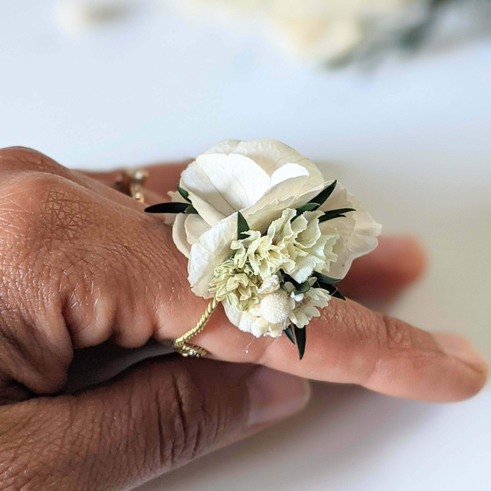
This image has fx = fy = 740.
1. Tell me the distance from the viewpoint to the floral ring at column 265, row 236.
0.151 m, roughly.
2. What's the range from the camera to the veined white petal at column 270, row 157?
About 0.160 m from the camera.
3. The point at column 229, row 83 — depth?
0.261 m.
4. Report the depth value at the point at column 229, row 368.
Estimated at 0.201 m.
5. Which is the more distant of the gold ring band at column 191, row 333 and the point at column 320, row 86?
The point at column 320, row 86 is deeper.
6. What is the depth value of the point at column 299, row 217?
Approximately 0.150 m.
